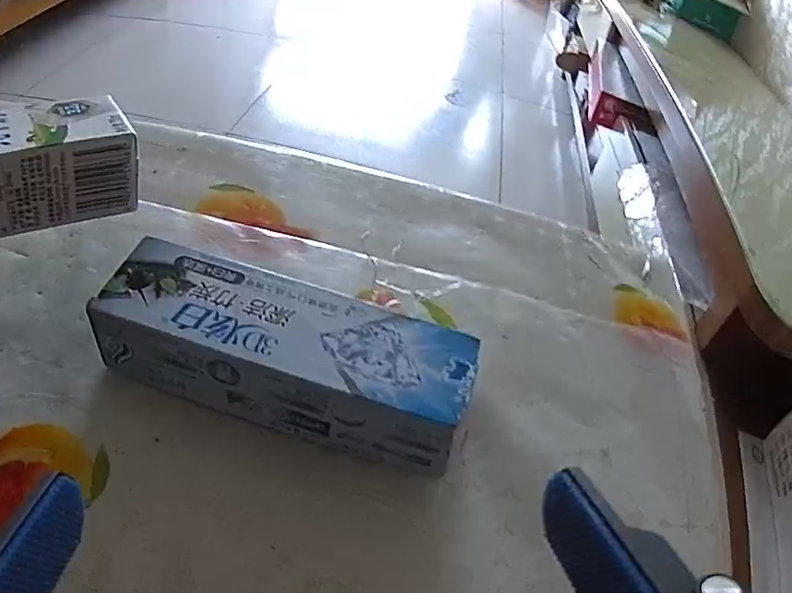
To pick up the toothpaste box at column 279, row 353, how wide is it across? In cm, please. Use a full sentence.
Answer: To fit around the toothpaste box at column 279, row 353, the fingers should spread 5.7 centimetres.
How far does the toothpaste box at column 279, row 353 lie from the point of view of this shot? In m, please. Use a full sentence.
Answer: From where the picture was taken, the toothpaste box at column 279, row 353 is about 0.198 metres away.
